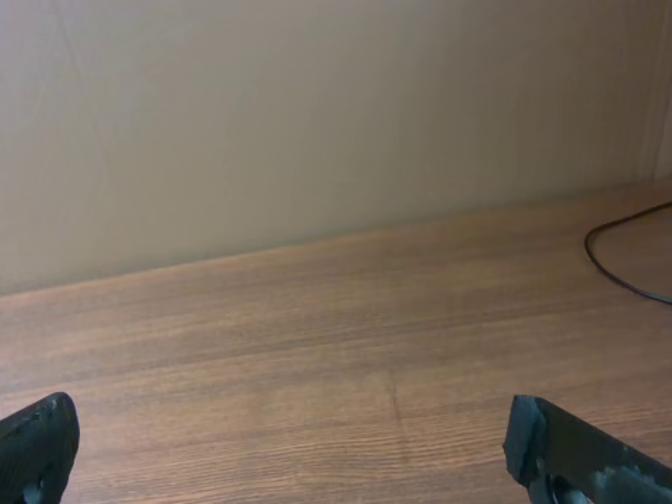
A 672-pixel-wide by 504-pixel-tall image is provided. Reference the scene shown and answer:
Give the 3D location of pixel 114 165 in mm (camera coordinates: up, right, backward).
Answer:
(113, -292, -573)

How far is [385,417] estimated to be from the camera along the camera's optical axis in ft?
1.103

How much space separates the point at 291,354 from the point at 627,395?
25.7 centimetres

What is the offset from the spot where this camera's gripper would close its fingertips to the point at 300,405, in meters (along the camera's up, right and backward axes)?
(-0.086, -0.021, -0.263)

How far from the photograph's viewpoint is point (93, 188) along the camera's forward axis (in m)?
0.582

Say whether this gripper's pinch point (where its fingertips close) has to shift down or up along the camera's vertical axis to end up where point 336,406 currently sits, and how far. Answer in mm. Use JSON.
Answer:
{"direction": "down", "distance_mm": 85}

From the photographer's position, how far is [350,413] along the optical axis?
344 mm

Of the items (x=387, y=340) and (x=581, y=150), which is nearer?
(x=387, y=340)

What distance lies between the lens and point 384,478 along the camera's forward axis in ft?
0.960

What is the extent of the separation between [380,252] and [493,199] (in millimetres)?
205

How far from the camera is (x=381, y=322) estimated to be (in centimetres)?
44.3

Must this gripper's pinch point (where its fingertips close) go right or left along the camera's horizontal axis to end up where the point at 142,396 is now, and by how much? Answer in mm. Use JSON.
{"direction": "left", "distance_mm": 163}

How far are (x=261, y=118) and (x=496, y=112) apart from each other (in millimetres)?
307

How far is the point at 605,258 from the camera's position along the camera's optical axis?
49.5cm

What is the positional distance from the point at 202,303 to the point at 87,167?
0.246m

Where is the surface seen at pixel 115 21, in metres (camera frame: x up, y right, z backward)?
(0.267, -0.255, -0.503)

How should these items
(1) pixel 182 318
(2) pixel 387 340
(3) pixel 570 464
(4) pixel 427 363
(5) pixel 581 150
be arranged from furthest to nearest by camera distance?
1. (5) pixel 581 150
2. (1) pixel 182 318
3. (2) pixel 387 340
4. (4) pixel 427 363
5. (3) pixel 570 464

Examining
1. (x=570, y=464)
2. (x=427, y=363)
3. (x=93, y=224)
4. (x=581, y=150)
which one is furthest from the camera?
(x=581, y=150)

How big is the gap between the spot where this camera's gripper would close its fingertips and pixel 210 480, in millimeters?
254

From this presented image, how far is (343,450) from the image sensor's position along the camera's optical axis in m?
0.315

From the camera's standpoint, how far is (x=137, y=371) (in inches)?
16.58

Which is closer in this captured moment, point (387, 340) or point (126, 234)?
point (387, 340)

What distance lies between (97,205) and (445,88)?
48.5 cm

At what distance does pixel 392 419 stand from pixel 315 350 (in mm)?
107

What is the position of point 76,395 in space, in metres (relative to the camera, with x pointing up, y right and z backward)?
(-0.133, -0.240, -0.400)

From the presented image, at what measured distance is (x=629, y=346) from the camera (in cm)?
37.3
